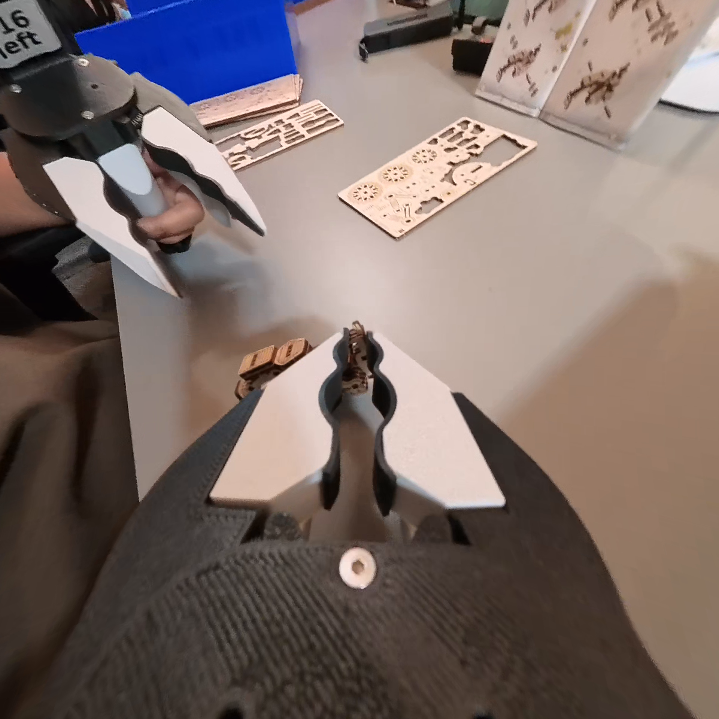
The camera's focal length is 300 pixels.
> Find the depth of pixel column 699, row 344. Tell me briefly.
165 millimeters, roughly.
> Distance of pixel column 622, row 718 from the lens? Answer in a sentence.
Its depth is about 37 millimeters.
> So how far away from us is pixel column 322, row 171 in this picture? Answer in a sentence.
Its depth is about 320 millimeters.
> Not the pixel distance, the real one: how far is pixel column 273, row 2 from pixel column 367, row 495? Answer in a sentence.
I get 585 millimeters.
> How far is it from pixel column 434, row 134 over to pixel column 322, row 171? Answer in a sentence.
That's roughly 121 millimeters.
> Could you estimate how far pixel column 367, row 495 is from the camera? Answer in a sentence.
Its depth is about 157 millimeters.
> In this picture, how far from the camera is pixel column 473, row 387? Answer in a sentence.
I'd say 176 millimeters.
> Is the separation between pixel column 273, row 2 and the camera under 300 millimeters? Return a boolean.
false
